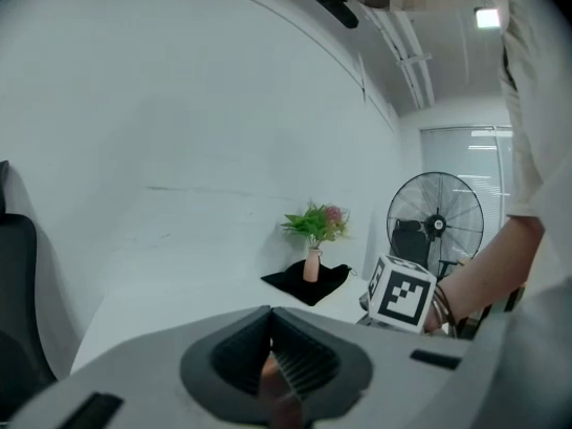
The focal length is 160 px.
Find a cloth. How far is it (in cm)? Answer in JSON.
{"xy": [289, 281], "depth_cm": 55.9}
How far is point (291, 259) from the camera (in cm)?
69.5
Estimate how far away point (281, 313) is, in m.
0.095
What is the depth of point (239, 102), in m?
0.461
